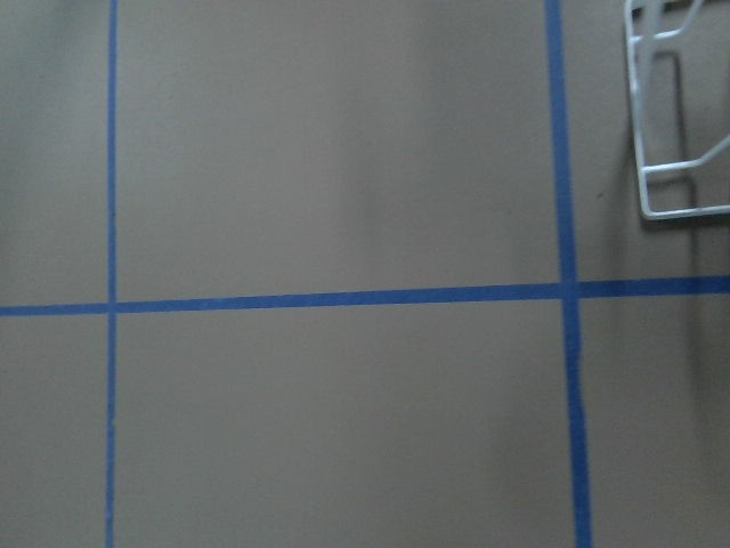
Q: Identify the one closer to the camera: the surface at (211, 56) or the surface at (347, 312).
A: the surface at (347, 312)
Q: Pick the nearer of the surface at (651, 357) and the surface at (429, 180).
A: the surface at (651, 357)
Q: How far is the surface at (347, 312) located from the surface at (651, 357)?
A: about 19.6 centimetres
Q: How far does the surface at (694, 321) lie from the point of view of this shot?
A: about 29.4 centimetres
